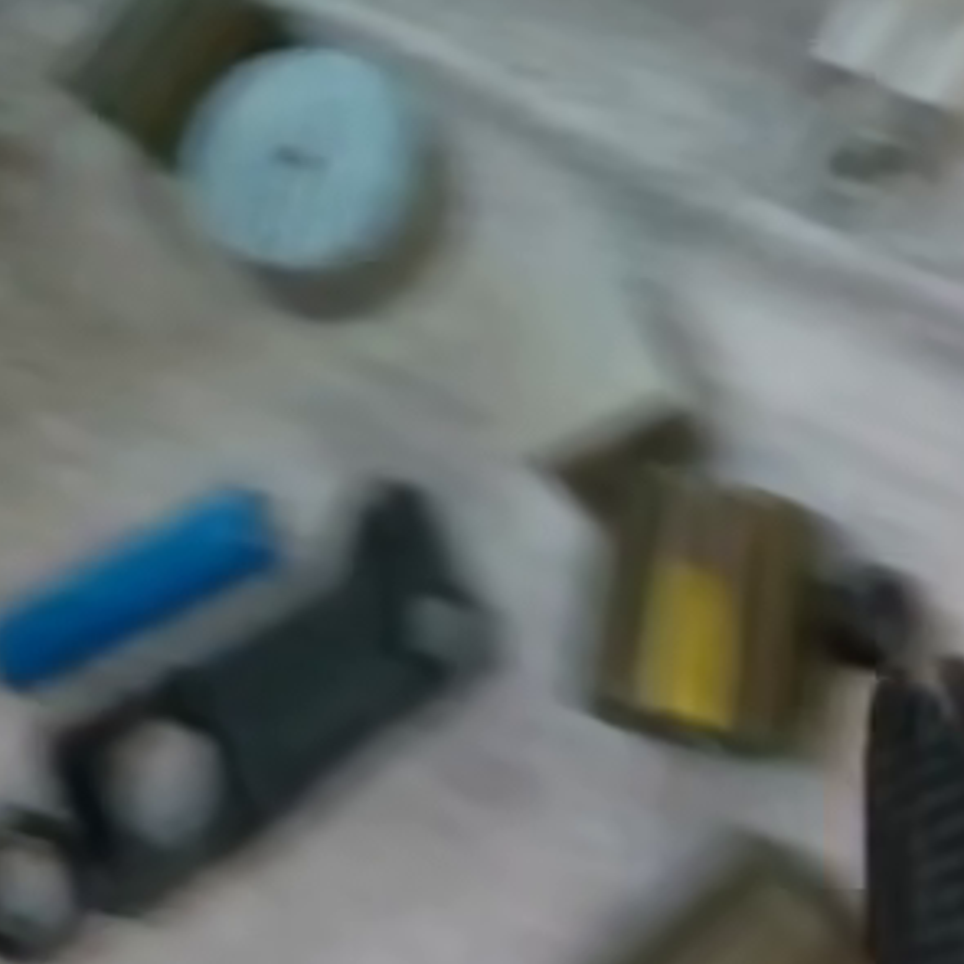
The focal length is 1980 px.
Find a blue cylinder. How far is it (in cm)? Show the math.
Position in the image: (217, 544)
Edges: (108, 547), (149, 629)
Size in pixels = √((149 − 108)² + (629 − 547)²) = 92 px
Physical size ≈ 1.8 cm
Distance from the camera = focal length × physical size / size in pixels = 1980 × 1.8 / 92 = 38.7 cm
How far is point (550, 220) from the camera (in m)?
0.41
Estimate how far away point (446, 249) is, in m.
0.41
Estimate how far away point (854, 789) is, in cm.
34.8
